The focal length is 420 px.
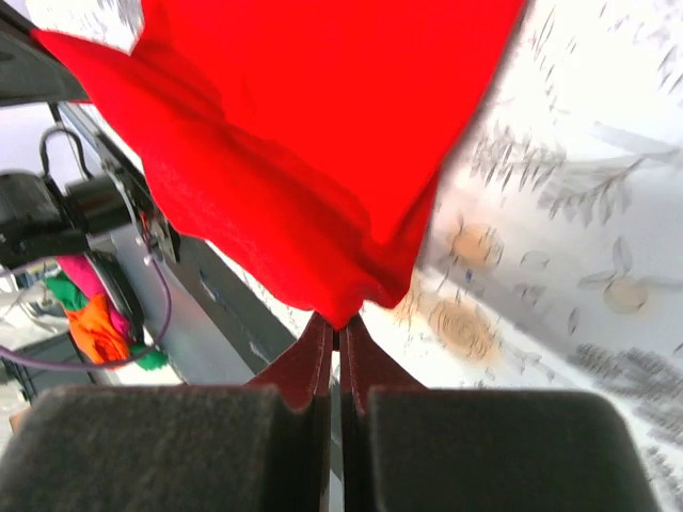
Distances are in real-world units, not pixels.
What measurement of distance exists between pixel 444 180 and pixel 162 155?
11.7cm

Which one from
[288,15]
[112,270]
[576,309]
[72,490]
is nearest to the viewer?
[72,490]

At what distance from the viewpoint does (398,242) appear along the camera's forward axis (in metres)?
0.155

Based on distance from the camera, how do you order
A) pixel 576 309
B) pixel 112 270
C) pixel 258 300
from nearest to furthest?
1. pixel 576 309
2. pixel 258 300
3. pixel 112 270

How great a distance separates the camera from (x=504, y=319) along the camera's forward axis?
148 millimetres

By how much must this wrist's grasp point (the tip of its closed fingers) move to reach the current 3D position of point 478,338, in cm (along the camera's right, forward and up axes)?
(5.4, 1.2, -1.1)

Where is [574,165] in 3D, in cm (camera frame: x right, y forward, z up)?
(6.1, 10.9, 2.5)

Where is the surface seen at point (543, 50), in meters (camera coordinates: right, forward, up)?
(0.050, 0.103, 0.052)

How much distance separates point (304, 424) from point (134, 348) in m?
0.905

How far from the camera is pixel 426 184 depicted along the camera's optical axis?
0.460 ft

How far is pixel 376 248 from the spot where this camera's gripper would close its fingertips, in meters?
0.029

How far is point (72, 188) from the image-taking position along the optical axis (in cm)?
43.0

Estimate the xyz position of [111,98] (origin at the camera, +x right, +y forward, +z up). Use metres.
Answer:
(-0.111, 0.200, 0.078)

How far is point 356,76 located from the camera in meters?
0.140

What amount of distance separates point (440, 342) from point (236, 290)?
0.711 ft

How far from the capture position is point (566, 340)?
5.20 inches

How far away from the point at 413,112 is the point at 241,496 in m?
0.123

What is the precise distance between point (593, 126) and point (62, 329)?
1784 millimetres

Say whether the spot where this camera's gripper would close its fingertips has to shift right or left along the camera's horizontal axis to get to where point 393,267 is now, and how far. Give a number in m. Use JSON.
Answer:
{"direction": "right", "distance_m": 0.021}

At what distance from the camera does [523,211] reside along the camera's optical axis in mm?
125

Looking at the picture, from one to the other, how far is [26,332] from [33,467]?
1725 mm

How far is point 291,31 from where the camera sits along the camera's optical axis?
0.507ft

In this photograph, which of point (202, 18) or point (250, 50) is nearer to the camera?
point (250, 50)

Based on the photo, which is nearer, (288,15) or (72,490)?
(72,490)

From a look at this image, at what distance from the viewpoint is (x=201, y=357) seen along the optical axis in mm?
586

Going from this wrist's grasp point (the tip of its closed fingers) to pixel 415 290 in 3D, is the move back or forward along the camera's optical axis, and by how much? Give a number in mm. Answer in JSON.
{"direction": "forward", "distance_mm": 28}

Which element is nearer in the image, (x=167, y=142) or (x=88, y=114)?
(x=167, y=142)
